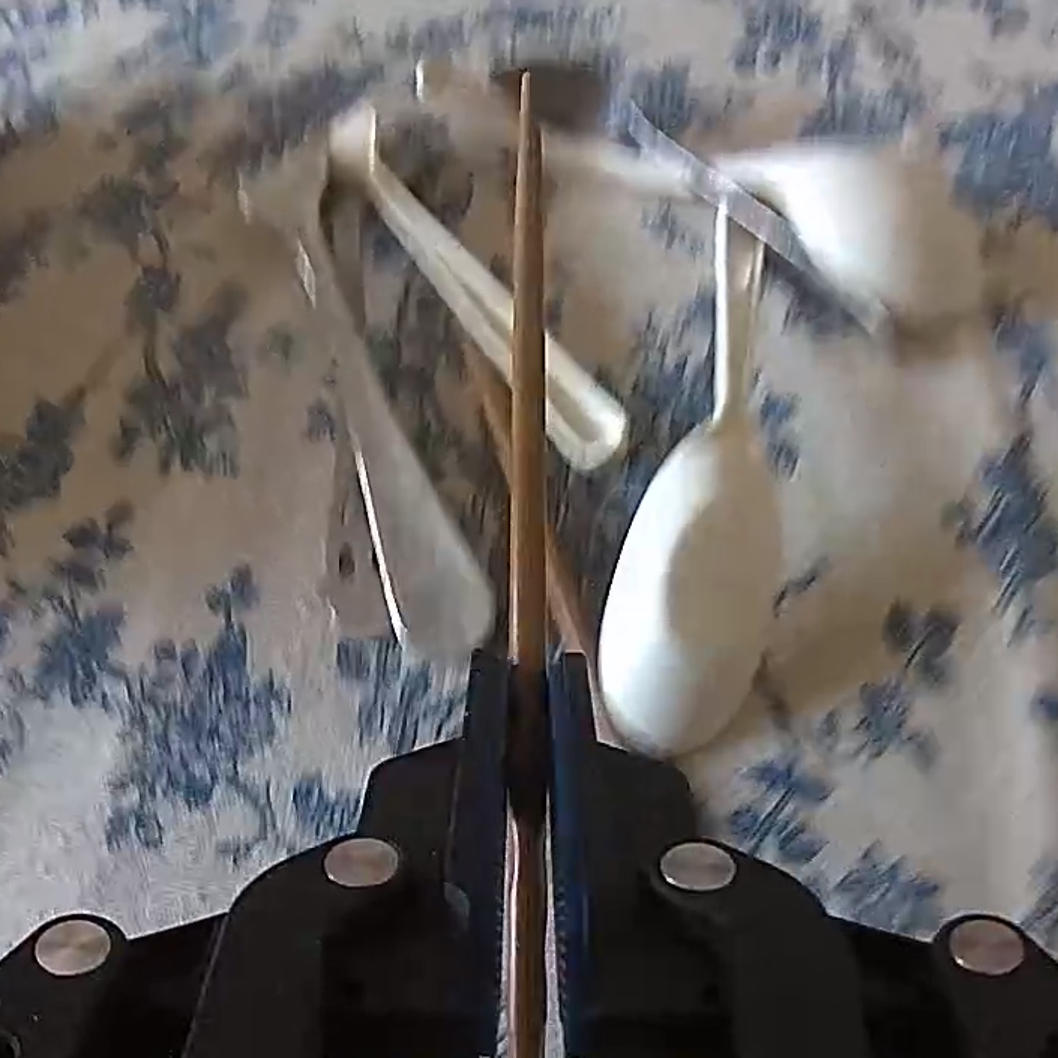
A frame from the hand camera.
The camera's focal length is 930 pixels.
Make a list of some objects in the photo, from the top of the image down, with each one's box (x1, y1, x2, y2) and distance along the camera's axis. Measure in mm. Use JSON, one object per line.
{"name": "white plastic utensil", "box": [419, 63, 984, 329], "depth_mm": 211}
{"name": "white plastic utensil", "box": [327, 105, 627, 471], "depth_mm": 198}
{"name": "white plastic utensil", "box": [240, 140, 495, 663], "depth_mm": 180}
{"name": "white plastic utensil", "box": [596, 213, 782, 756], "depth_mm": 157}

